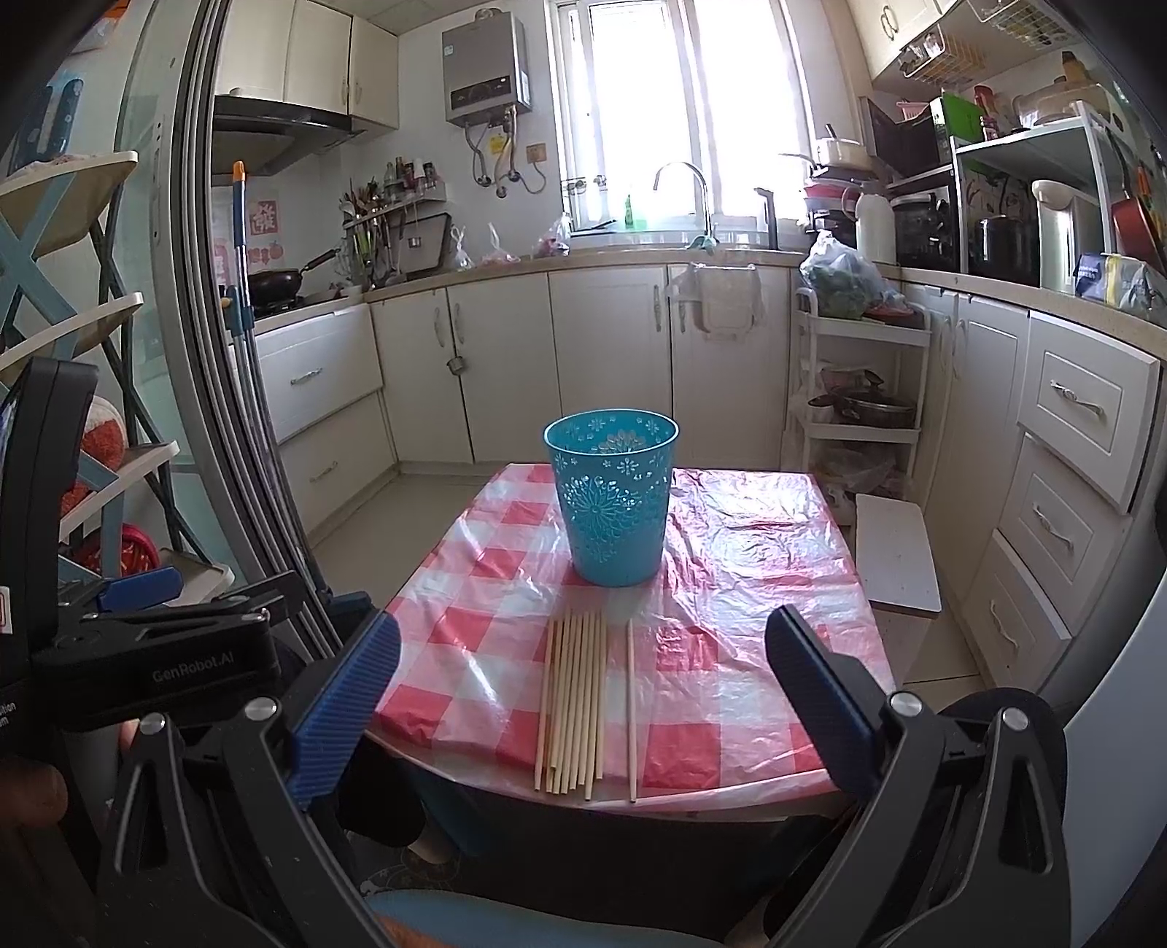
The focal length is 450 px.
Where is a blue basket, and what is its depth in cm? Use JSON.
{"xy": [611, 504], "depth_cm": 41.3}
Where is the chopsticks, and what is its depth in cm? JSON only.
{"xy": [573, 701], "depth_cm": 33.5}
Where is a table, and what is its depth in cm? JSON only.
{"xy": [730, 792], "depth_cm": 24.1}
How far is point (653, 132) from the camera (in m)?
1.446
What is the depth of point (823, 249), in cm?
88.9
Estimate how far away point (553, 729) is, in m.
0.309
